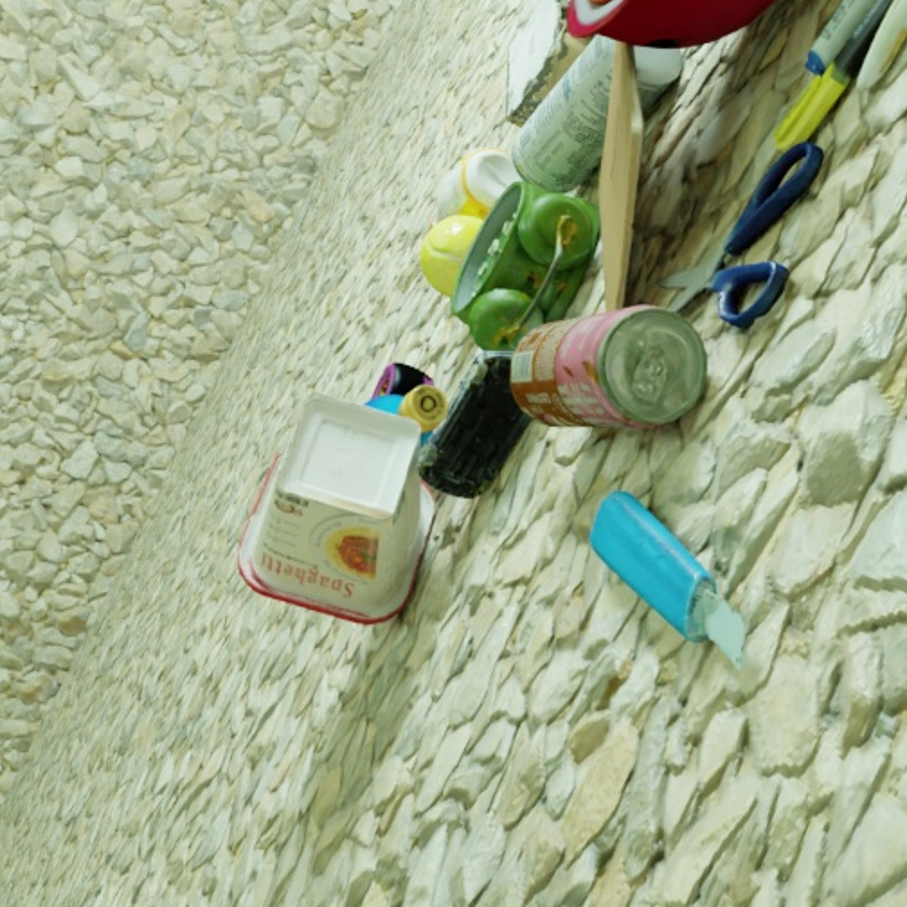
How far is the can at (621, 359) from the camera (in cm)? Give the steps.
Opposite edges: (510, 366), (707, 366)
Actual span ≈ 9.9 cm
Span in pixels = 707 - 510 = 197 px
Focal length ≈ 1650 px
Depth = focal length × actual span / span in pixels = 1650 × 9.9 / 197 = 82.9 cm
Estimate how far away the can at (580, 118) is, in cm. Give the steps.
Opposite edges: (652, 47), (529, 182)
Actual span ≈ 12.4 cm
Span in pixels = √((652 - 529)² + (182 - 47)²) = 183 px
Depth = focal length × actual span / span in pixels = 1650 × 12.4 / 183 = 111.8 cm
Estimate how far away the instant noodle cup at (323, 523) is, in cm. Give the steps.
Opposite edges: (368, 405), (309, 609)
Actual span ≈ 13.7 cm
Span in pixels = √((368 - 309)² + (609 - 405)²) = 212 px
Depth = focal length × actual span / span in pixels = 1650 × 13.7 / 212 = 106.6 cm
